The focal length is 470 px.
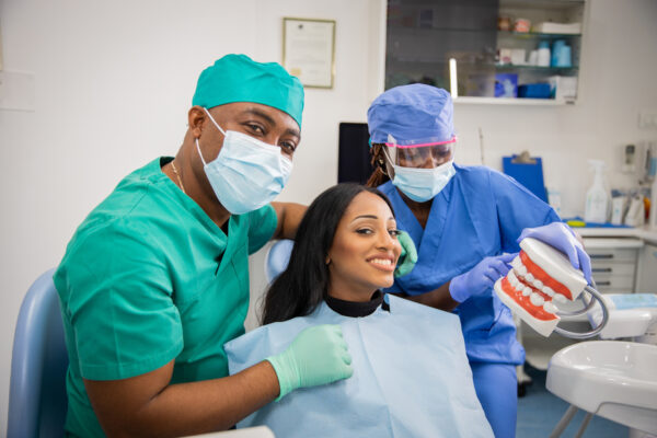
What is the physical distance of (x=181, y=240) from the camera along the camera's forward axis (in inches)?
41.1

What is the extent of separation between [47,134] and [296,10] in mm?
1692

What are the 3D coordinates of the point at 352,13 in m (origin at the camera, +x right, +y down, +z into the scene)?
(0.16, -1.37, 3.12)

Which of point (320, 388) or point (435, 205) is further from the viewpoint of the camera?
point (435, 205)

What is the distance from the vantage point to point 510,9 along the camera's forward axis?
3201 millimetres

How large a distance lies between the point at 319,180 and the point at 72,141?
4.90ft

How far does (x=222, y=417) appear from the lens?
36.3 inches

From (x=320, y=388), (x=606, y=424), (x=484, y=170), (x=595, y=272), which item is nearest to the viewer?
(x=320, y=388)

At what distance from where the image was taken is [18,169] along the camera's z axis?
8.45ft

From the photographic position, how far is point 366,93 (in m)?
3.20

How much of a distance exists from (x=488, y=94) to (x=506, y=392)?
2317 millimetres

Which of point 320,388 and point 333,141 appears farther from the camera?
point 333,141

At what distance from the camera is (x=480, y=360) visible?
4.60ft

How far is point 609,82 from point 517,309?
122 inches

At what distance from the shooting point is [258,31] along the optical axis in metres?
3.06

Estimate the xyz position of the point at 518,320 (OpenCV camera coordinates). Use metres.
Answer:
(1.11, 0.59, 2.74)

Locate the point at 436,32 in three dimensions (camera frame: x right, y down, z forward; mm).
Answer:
(703, -1216, 3045)

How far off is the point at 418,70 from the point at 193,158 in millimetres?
2280

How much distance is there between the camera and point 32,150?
8.46 feet

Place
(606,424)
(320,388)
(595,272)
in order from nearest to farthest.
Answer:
(320,388) < (606,424) < (595,272)

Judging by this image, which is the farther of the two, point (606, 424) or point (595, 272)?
point (595, 272)

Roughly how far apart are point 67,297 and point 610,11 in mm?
3879

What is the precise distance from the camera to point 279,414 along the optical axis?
1.06 metres
